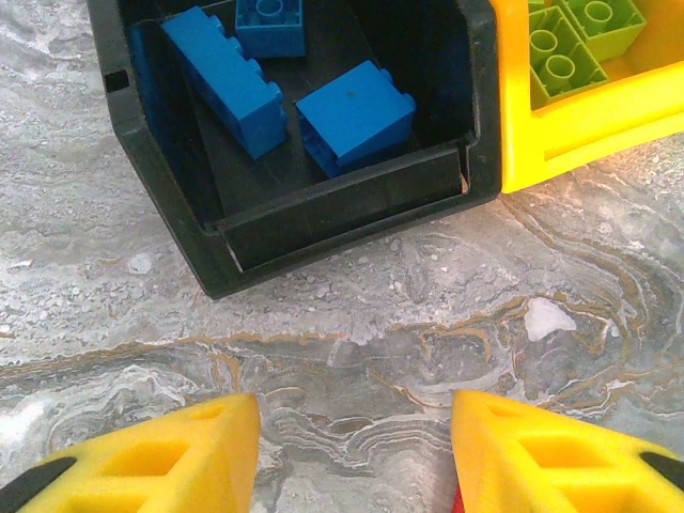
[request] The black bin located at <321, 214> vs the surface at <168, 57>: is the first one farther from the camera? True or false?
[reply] false
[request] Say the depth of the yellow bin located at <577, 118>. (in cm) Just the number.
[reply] 15.8
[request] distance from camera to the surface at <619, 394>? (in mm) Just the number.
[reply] 169
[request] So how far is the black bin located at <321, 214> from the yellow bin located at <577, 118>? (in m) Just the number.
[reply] 0.104
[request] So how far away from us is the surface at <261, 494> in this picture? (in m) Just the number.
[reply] 0.158
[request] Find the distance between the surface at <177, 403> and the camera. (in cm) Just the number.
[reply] 16.9
